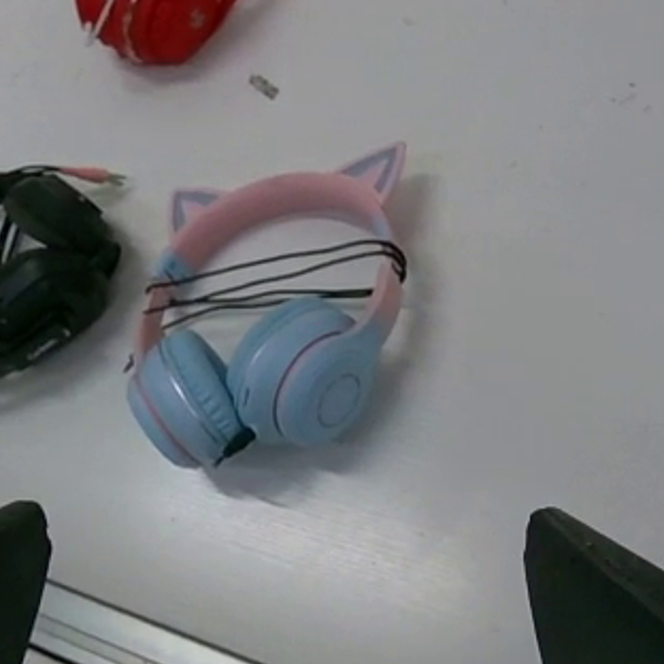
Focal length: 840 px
> Does dragging the earcup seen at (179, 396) leftward take it away from the middle of the image?
(a) no
(b) yes
(b)
> Is the pixel column number of the earcup higher than that of the image's centre column?
(a) no
(b) yes
(a)
